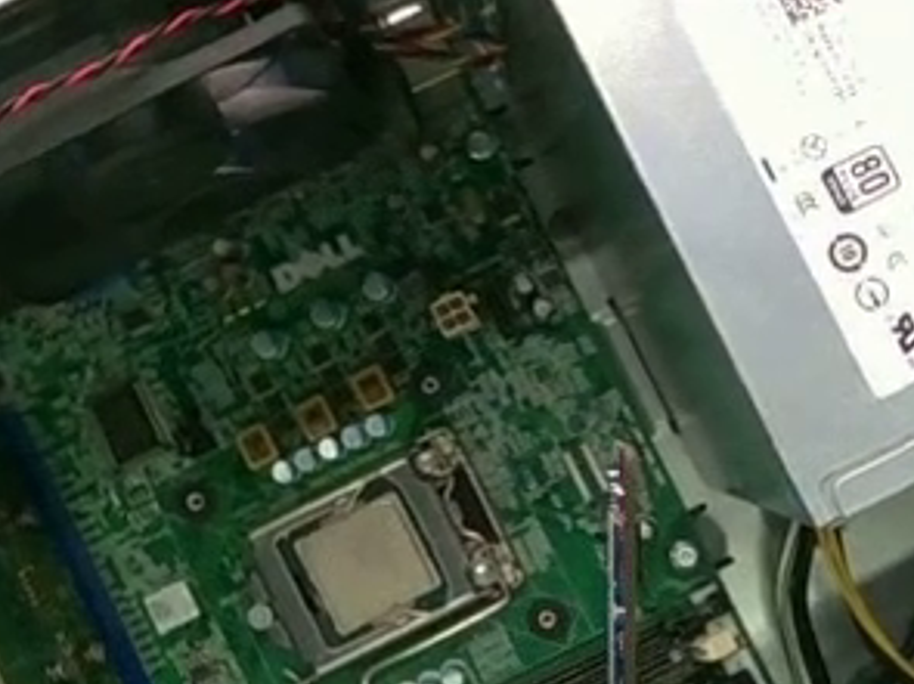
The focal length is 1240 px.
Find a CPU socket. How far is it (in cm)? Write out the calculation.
Pixel: (395, 561)
Opposite edges: (276, 625), (488, 509)
Size in pixels = sqrt((488 - 276)^2 + (625 - 509)^2) = 242 px
Actual size: about 6.8 cm
Depth = focal length * actual size / size in pixels = 1240 * 6.8 / 242 = 34.8 cm
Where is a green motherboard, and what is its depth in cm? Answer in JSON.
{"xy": [243, 515], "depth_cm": 35.1}
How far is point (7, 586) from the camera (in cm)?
30.1
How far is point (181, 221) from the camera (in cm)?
29.8
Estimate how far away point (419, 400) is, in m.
0.352
